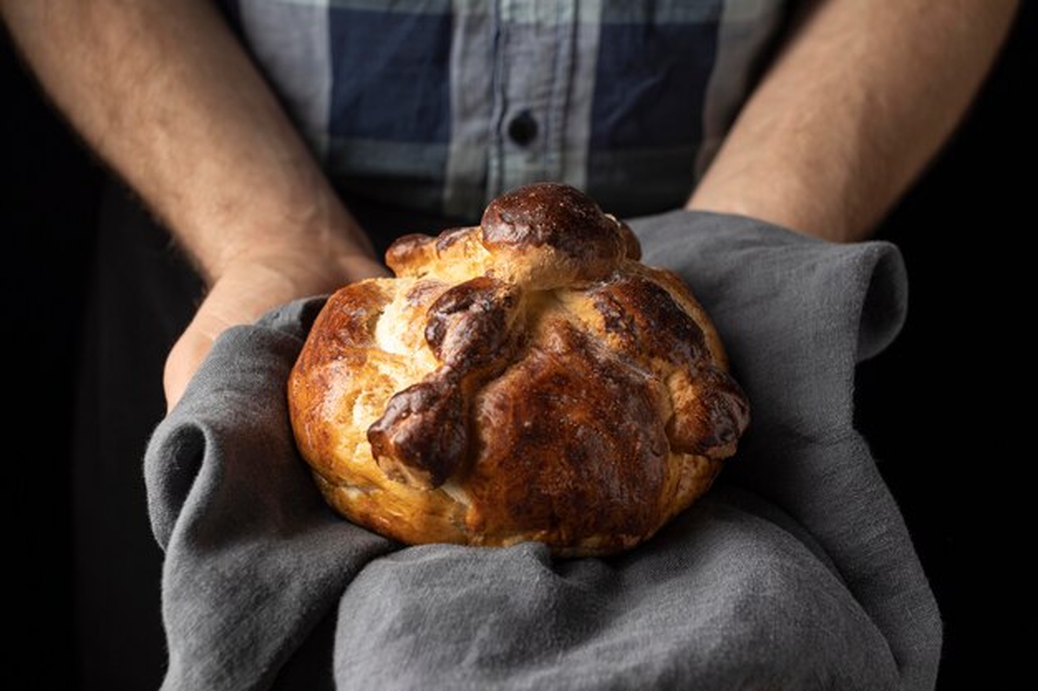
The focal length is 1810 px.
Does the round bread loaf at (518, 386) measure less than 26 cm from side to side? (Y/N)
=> Y
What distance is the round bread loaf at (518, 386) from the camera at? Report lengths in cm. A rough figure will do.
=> 68
